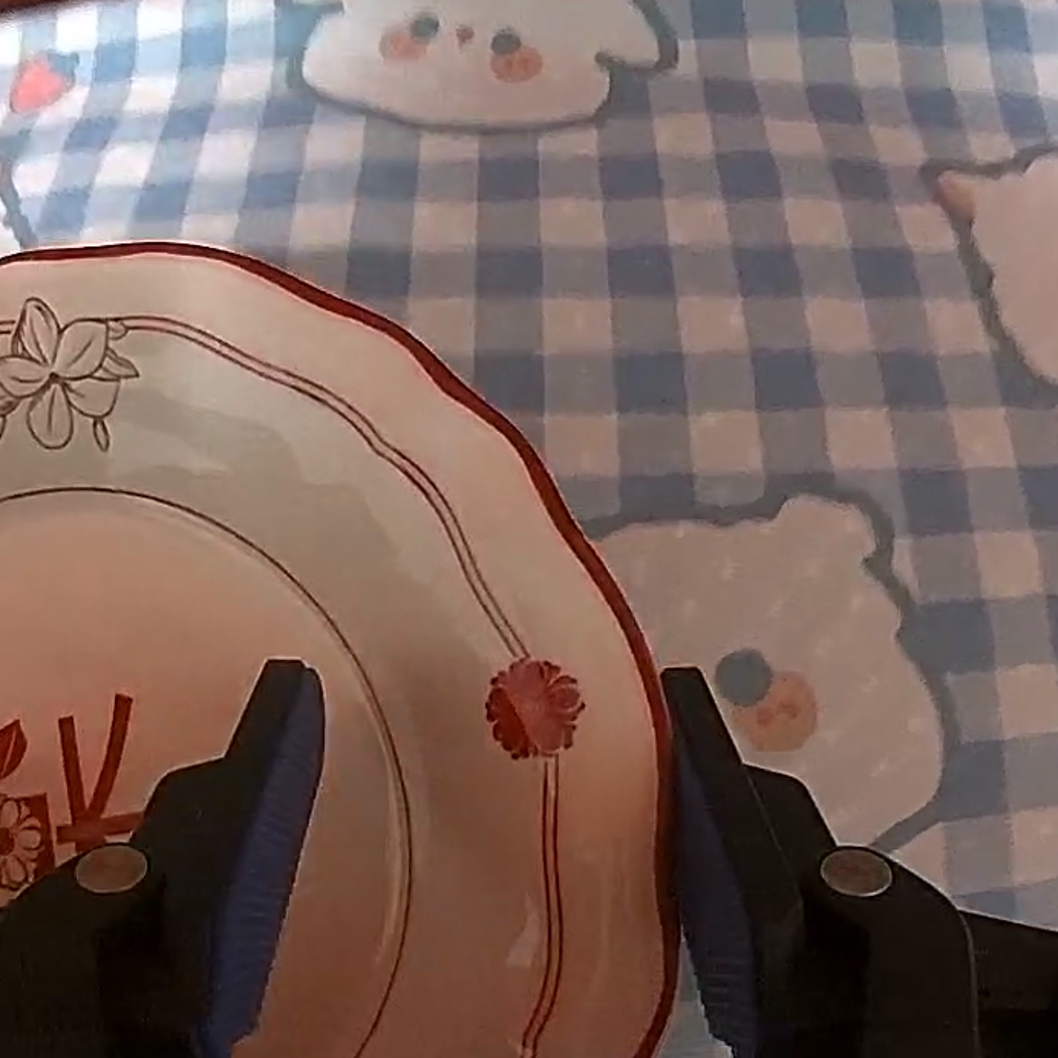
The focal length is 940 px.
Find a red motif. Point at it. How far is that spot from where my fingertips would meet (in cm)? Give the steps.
Where the fingertips would meet: at (485, 714), depth ≈ 12.9 cm
Red motif: at (532, 706), depth ≈ 10.6 cm
Ahead = object depth - fingertip depth = 10.6 - 12.9 = -2.3 cm
Right of the fingertips ≈ 0.5 cm
Down from the fingertips ≈ -0.7 cm
Distance = √(ahead² + right² + down²) = √((-2.3)² + 0.5² + (-0.7)²) = 2.5 cm
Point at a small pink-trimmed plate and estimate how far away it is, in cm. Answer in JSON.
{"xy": [22, 535], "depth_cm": 14.0}
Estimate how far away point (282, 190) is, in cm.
22.6
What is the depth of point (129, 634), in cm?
13.5
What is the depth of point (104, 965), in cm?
6.2
